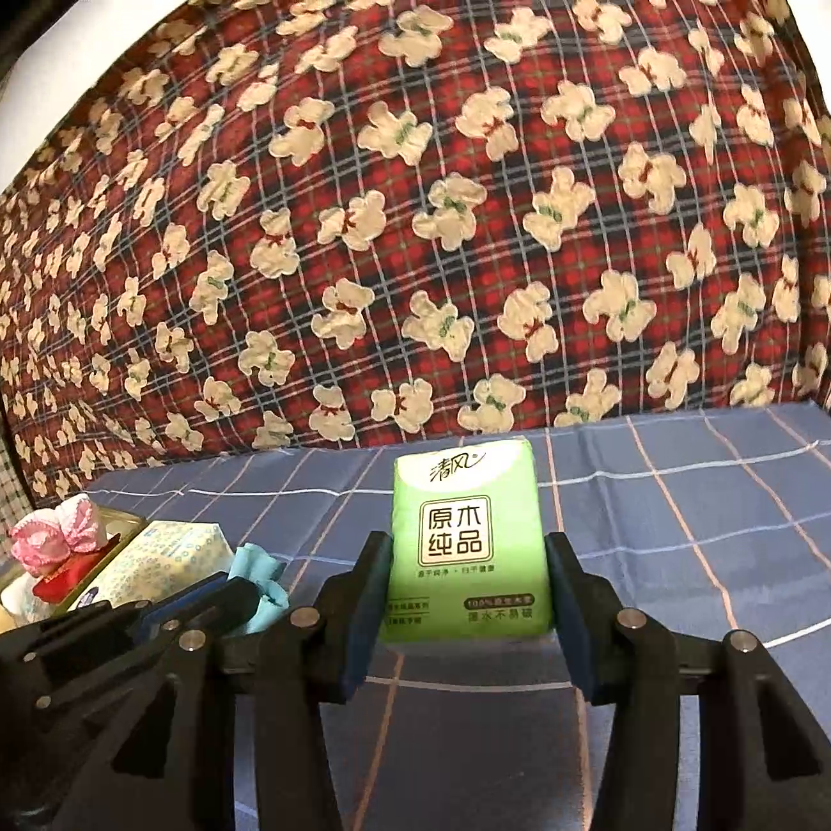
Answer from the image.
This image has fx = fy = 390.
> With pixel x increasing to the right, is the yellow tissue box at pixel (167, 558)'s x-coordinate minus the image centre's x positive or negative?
negative
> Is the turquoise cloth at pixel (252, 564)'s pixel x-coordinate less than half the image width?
yes
